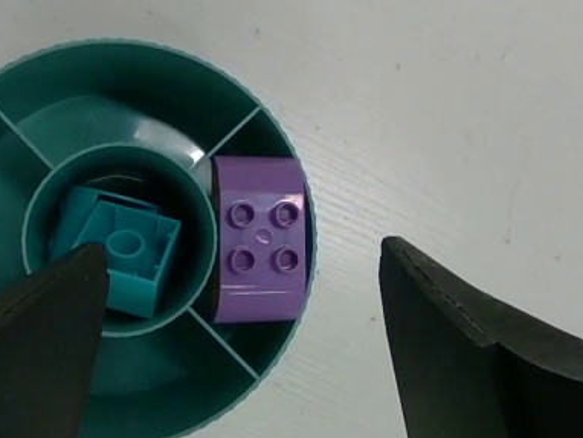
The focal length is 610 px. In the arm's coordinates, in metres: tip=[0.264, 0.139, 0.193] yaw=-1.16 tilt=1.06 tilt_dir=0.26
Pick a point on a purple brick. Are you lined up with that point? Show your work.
Purple brick: pixel (258, 193)
Spot straight below the gripper: (208, 260)
Gap right in the image ≈ 0.020 m
Gap up in the image ≈ 0.024 m
Image right, in the arm's axes = (cos(yaw), sin(yaw)) = (cos(-1.16), sin(-1.16)) = (0.399, -0.917)
Image up, in the arm's axes = (-sin(yaw), cos(yaw)) = (0.917, 0.399)
Move = gap right · image right + gap up · image up = 0.020 · (0.399, -0.917) + 0.024 · (0.917, 0.399) = (0.030, -0.009) m
Goal = tip + move = (0.264, 0.139) + (0.030, -0.009) = (0.294, 0.130) m
Length of the move = √(0.030² + (-0.009)²) = 0.031 m
Lined up (within 0.02 m)? 0.031 ≥ 0.02, so no
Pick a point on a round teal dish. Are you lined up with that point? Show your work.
Round teal dish: pixel (116, 110)
Spot straight below the gripper: (208, 260)
Gap right in the image ≈ -0.031 m
Gap up in the image ≈ 0.075 m
Image right, in the arm's axes = (cos(yaw), sin(yaw)) = (cos(-1.16), sin(-1.16)) = (0.399, -0.917)
Image up, in the arm's axes = (-sin(yaw), cos(yaw)) = (0.917, 0.399)
Move = gap right · image right + gap up · image up = -0.031 · (0.399, -0.917) + 0.075 · (0.917, 0.399) = (0.056, 0.058) m
Goal = tip + move = (0.264, 0.139) + (0.056, 0.058) = (0.320, 0.197) m
Length of the move = √(0.056² + 0.058²) = 0.081 m
Lined up (within 0.02 m)? 0.081 ≥ 0.02, so no
